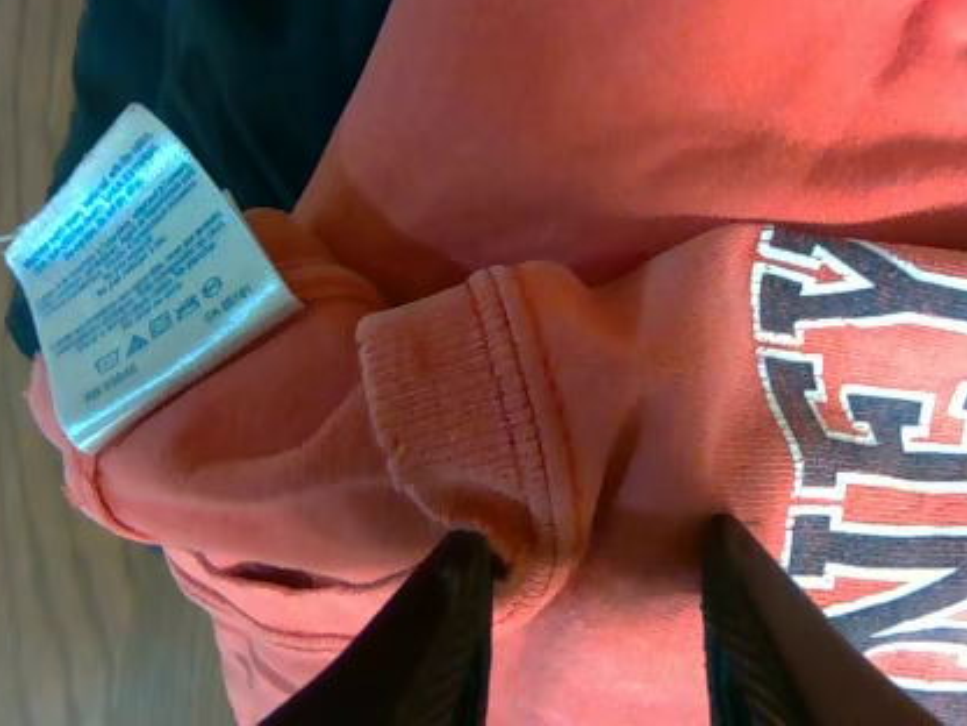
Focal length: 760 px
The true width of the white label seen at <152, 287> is 3.2 cm.
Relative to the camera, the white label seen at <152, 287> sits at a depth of 10.2 cm.
